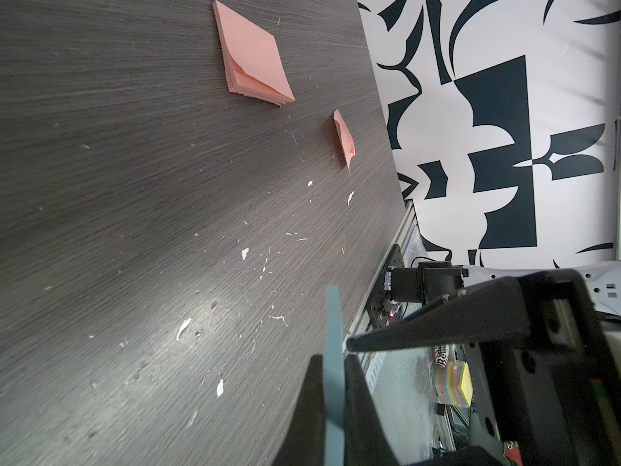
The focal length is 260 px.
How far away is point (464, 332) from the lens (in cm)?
10.5

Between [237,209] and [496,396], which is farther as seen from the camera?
[237,209]

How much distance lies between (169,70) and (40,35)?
6.9 cm

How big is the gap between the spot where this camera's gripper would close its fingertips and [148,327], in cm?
14.3

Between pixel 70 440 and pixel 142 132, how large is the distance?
17.2 centimetres

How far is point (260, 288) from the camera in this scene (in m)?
0.261

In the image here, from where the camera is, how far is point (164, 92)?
0.201 m

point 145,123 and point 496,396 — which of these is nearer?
point 496,396

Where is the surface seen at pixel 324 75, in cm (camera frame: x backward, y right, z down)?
(-39.5, 2.3, -22.9)

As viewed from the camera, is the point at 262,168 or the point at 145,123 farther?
the point at 262,168

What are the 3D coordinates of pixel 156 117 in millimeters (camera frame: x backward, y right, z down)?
(-196, -111, -79)

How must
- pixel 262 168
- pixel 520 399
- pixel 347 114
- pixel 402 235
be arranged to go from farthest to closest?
pixel 402 235 > pixel 347 114 > pixel 262 168 > pixel 520 399

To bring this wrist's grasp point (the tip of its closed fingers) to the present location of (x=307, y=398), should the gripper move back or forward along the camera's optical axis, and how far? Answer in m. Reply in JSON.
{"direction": "back", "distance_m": 0.023}

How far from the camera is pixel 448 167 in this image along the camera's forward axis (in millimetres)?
649

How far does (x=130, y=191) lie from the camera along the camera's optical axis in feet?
0.588

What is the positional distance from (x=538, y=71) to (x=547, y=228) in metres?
0.338

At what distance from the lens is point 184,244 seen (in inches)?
8.10

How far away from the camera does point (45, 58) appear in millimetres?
152

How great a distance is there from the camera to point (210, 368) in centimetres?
21.5

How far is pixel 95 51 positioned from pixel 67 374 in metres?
0.177

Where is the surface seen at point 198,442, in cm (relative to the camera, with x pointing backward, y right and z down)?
(-20.4, -8.1, 14.4)

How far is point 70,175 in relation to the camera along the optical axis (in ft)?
0.514

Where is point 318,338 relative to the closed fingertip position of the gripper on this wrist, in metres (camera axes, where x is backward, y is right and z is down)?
(-0.235, 0.004, 0.076)

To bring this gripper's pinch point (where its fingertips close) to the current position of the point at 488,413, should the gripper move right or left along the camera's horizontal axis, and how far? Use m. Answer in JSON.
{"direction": "right", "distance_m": 0.086}

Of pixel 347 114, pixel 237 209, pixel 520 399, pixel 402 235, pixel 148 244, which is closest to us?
pixel 520 399

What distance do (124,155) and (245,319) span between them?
0.497 ft

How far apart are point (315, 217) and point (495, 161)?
51.9cm
